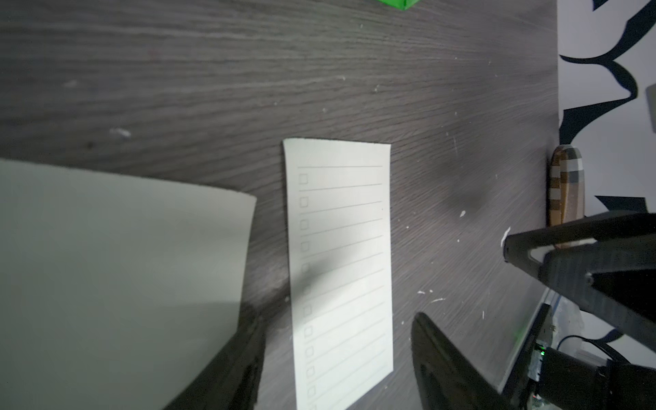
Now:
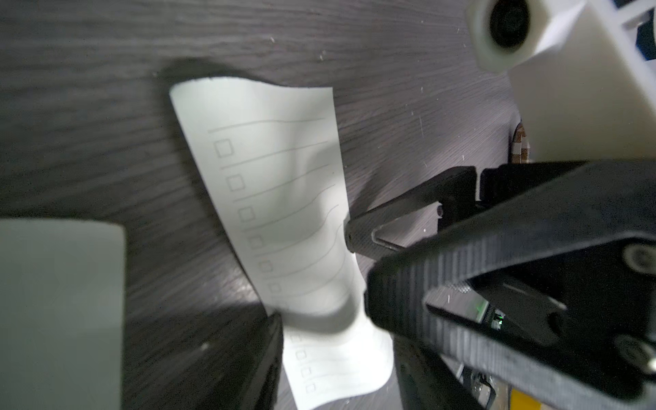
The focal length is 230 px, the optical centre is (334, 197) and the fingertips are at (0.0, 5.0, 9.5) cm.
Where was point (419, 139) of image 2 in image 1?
[453, 156]
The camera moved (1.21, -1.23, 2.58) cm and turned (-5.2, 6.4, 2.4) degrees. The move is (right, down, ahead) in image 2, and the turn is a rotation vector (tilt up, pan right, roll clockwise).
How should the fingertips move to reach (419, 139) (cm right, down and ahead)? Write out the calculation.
Same point in image 1: (453, 156)
Lens distortion: small
Corrected for the turn = (453, 156) rotated by (5.2, -6.4, -2.4) degrees = (422, 132)
Shift in y = 132 - 139 = -7 px, too small to triangulate
Depth by eye ~ 16.1 cm
Right of the camera ~ 5.9 cm
Down from the camera ~ -3.8 cm
From the fingertips = (right, down, depth) - fingertips = (5.9, -3.8, 16.1) - (0.0, 5.0, 9.5) = (5.9, -8.8, 6.6) cm
Would the fingertips close on that exact spot? no
